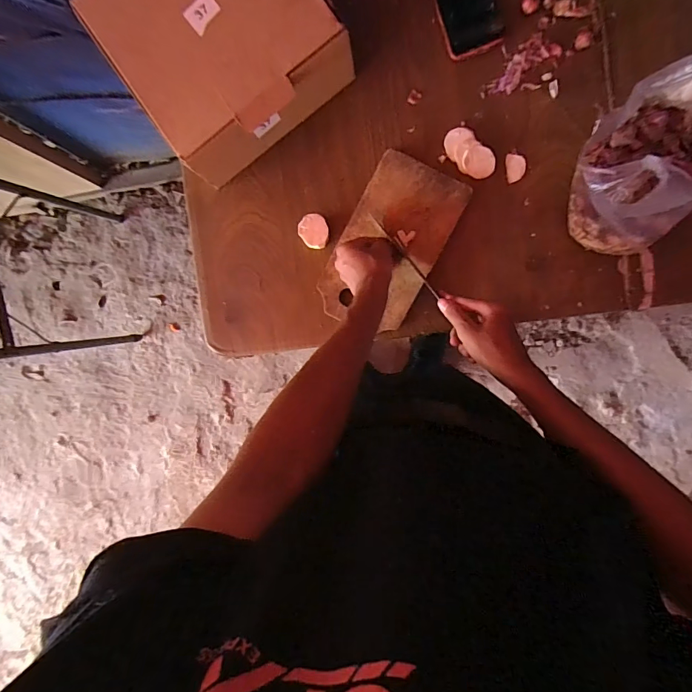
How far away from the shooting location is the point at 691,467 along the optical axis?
4.264ft

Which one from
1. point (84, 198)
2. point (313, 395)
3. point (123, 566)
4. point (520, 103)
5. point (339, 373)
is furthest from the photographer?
point (84, 198)

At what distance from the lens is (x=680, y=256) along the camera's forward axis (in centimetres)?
56.7

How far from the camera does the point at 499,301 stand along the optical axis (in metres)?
0.603

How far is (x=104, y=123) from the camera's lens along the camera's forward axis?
4.031 ft

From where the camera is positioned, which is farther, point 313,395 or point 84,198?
point 84,198

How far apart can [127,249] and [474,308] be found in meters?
1.367

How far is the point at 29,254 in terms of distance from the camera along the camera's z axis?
1530 mm

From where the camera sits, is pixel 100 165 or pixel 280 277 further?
pixel 100 165

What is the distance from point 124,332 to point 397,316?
126.6 centimetres

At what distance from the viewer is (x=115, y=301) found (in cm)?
147.8

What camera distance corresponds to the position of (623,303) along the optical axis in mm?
588

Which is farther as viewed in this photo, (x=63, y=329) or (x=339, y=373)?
(x=63, y=329)

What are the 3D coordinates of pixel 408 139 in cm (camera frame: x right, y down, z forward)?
(9.1, -29.9, 60.3)

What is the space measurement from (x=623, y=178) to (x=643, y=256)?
0.806 ft

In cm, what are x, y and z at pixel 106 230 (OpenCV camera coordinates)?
(-85.4, -41.2, 149.2)

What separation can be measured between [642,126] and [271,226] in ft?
1.592

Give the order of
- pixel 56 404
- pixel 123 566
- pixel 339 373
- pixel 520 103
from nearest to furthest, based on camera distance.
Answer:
1. pixel 123 566
2. pixel 339 373
3. pixel 520 103
4. pixel 56 404

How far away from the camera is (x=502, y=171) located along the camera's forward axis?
23.20 inches

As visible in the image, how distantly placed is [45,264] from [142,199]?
0.465m

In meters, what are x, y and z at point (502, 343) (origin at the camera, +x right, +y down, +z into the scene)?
(0.177, -0.003, 0.474)

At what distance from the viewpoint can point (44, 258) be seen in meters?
1.527

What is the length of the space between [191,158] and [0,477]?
1727 mm
